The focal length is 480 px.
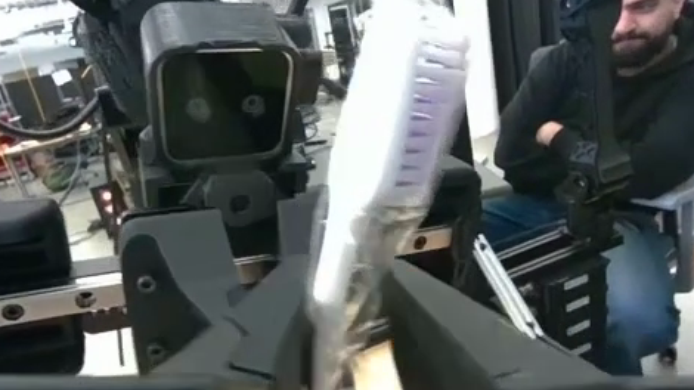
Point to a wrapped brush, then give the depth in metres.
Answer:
(374, 189), 0.076 metres

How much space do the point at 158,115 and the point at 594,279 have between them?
31.95 inches

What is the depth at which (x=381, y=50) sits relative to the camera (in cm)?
7.4

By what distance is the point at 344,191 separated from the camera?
0.081 meters

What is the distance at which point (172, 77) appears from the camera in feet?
0.471

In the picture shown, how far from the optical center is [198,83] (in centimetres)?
14.7

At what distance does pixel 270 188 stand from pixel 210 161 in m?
0.024

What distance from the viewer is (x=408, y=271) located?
0.325 ft

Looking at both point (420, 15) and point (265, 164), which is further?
point (265, 164)

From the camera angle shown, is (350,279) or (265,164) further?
(265,164)

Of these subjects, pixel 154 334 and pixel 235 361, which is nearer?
pixel 235 361

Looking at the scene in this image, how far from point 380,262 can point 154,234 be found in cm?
8.7

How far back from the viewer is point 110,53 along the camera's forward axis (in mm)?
192

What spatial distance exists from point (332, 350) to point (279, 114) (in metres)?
0.092

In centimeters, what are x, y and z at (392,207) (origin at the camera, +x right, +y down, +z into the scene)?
(0.7, 0.2, 7.7)

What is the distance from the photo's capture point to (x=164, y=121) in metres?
0.147

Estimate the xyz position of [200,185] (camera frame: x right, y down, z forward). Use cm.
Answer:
(-5.2, -0.3, 16.3)

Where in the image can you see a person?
(654, 86)

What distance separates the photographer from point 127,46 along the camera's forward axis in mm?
190
